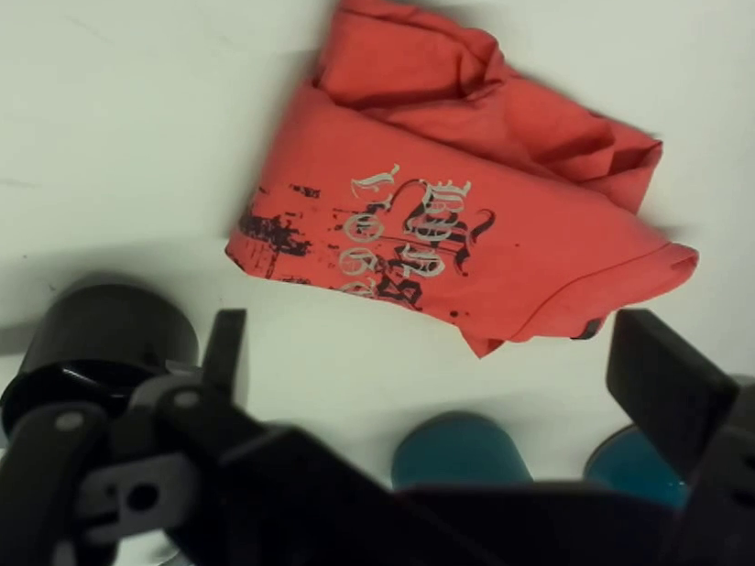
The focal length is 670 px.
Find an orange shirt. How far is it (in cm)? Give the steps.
Pixel: (452, 191)
Endpoints: (438, 318), (528, 80)
Span in pixels = sqrt((528 - 438)**2 + (318 - 80)**2) = 254 px
Actual span ~ 15.6 cm
Depth = focal length * actual span / span in pixels = 670 * 15.6 / 254 = 41.1 cm
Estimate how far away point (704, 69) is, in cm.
41.1
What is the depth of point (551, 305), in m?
0.441
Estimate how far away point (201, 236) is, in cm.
43.7
